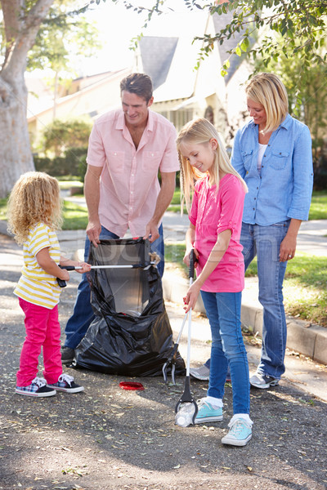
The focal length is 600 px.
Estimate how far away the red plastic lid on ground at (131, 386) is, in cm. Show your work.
Endpoints: (119, 385), (143, 386)
Physical span ≈ 15.5 cm
Apparent span = sqrt((143 - 119)^2 + (386 - 385)^2) = 24 px
Depth = focal length * physical span / apparent span = 600 * 15.5 / 24 = 387.5 cm
